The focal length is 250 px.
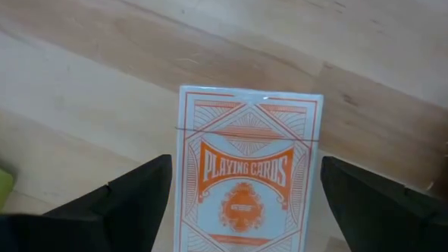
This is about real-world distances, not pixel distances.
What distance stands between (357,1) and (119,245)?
14.6 cm

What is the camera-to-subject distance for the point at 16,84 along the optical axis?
136mm

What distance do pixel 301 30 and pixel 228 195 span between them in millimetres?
91

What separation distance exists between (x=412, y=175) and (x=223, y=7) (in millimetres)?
137

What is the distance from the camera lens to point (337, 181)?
0.09 meters

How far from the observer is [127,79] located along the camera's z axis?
0.13 meters

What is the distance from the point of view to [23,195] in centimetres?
14.5

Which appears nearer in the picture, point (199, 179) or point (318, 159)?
point (199, 179)

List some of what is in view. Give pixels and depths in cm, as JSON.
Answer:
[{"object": "playing-card pack", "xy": [246, 138], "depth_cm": 10.9}]

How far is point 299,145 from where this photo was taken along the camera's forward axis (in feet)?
0.36

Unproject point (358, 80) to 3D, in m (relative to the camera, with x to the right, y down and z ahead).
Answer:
(0.071, -0.024, 0.128)

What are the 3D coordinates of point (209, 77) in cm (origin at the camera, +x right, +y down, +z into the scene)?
(-0.8, -2.6, 13.1)

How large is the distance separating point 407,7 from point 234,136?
11.0 centimetres

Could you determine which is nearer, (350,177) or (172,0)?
(350,177)

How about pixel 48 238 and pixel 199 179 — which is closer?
pixel 48 238

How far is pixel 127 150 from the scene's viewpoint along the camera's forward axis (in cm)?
13.9

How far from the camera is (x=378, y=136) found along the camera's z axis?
0.432 feet

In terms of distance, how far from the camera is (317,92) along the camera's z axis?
130 mm
